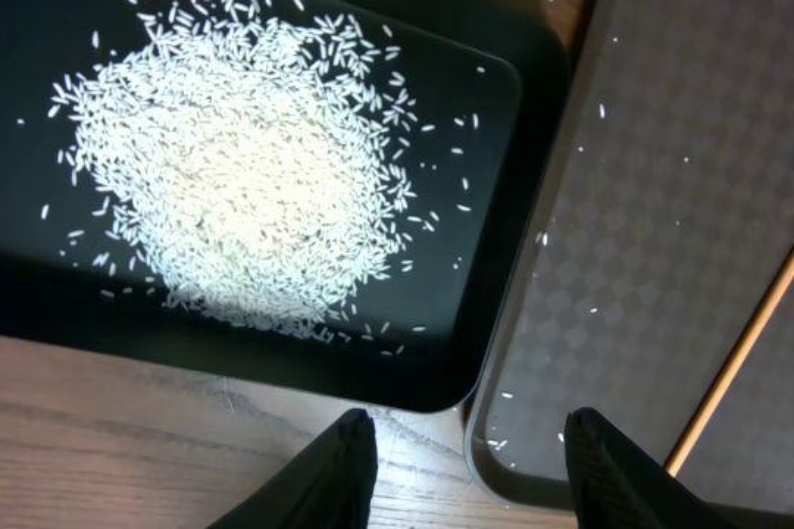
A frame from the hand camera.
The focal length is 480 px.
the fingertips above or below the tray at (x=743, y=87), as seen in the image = Below.
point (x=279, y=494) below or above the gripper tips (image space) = Below.
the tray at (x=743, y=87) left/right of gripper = Right.
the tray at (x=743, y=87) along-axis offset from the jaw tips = 210 millimeters.
